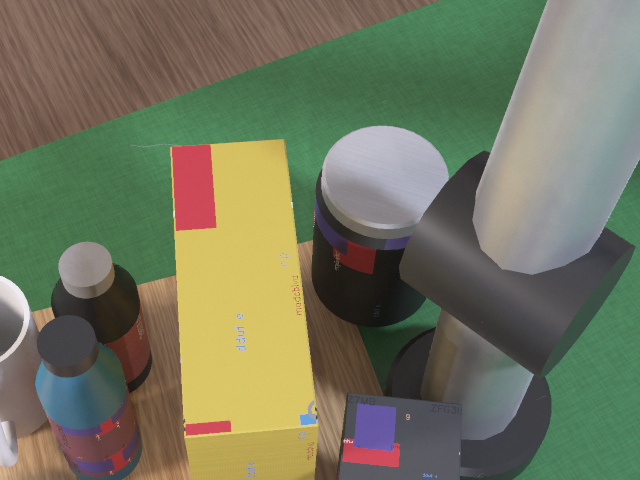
- Say how far the bottle at (x=105, y=306) is from the jar at (x=371, y=222).
[a] 16 cm
[b] 8 cm
- a
- I need to know if the jar at (x=371, y=222) is closer than 100 cm to the camera.
[a] No
[b] Yes
- b
- How far does the camera sit from pixel (x=342, y=67)?
[a] 19 cm
[b] 41 cm
[c] 88 cm
[d] 9 cm
- c
- Range to the bottle at (x=105, y=306)?
[a] 32 cm
[b] 16 cm
[c] 64 cm
[d] 129 cm
- c
- Compared with the box at (x=241, y=315), is pixel (x=331, y=366) closer to the camera?
[a] No
[b] Yes
- a
